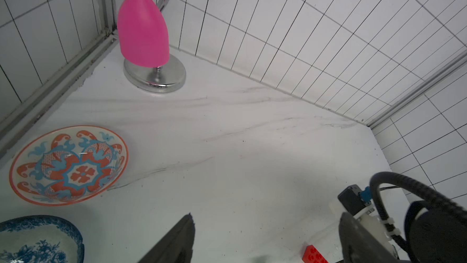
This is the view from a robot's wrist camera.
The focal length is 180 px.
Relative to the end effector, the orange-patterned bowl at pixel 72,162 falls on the left.
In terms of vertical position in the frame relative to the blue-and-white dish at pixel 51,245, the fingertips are further up.
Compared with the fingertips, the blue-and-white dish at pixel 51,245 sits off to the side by 27.3 centimetres to the left.
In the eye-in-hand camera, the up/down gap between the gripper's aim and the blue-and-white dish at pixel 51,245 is 15.3 centimetres down.
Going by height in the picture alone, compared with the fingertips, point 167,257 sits lower.
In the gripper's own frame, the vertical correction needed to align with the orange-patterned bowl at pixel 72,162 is 10.2 centimetres down.
